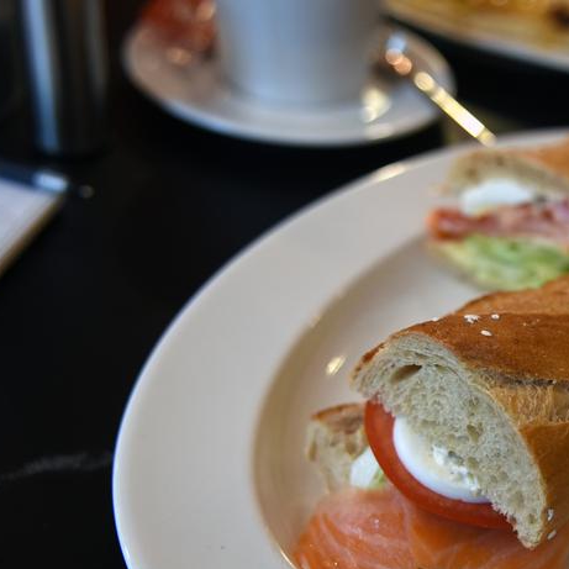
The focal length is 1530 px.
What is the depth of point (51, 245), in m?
0.503
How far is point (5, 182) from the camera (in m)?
0.504
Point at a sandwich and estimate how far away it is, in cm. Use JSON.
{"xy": [544, 425], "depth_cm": 39.0}
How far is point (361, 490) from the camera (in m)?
0.422
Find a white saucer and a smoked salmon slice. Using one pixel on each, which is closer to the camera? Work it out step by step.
White saucer: pixel (278, 121), depth ~ 57.4 cm
Smoked salmon slice: pixel (416, 544), depth ~ 40.3 cm
Compare the depths: 40.3 < 57.4
Closer to the camera: smoked salmon slice
